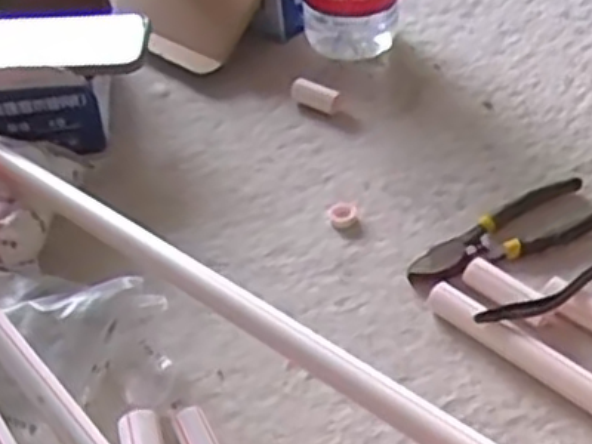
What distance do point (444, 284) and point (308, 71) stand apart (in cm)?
29.2

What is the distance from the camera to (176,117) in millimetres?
786

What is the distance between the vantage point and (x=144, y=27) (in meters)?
0.759

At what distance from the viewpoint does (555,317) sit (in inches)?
22.99

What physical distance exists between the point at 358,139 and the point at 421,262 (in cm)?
15.9

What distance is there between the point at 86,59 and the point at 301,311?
34.3 cm

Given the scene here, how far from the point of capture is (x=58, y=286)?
0.616 m

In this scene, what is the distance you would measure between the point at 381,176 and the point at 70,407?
0.314 m

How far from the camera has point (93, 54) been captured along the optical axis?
803 millimetres

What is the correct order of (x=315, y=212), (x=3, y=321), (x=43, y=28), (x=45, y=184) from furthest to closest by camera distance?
1. (x=43, y=28)
2. (x=315, y=212)
3. (x=45, y=184)
4. (x=3, y=321)

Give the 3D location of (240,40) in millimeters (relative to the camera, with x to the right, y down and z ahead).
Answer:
(-51, -167, 825)

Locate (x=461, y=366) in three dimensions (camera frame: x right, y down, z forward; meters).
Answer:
(0.105, 0.092, 0.571)

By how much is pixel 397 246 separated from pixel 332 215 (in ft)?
0.180

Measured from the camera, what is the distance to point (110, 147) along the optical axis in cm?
74.8

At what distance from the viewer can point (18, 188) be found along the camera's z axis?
2.089ft

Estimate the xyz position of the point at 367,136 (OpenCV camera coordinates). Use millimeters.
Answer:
(60, -71, 752)

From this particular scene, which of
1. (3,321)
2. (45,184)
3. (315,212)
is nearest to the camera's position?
(3,321)

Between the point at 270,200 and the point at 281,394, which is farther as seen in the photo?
the point at 270,200

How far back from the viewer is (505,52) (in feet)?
2.734

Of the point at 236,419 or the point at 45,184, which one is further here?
the point at 45,184

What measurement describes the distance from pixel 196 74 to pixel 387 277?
0.296 metres

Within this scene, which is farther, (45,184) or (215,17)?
(215,17)

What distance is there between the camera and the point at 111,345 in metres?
0.573
